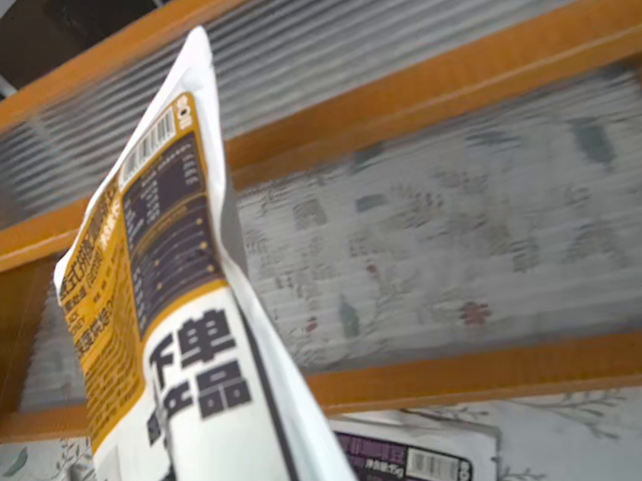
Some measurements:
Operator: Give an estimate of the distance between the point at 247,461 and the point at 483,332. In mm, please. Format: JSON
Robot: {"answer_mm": 243}
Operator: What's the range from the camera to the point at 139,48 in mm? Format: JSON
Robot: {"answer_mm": 287}
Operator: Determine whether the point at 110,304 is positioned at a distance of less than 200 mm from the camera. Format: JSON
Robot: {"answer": true}
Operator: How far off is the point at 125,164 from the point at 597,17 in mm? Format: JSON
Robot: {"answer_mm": 145}
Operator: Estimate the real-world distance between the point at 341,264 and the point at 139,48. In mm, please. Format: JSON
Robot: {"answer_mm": 182}
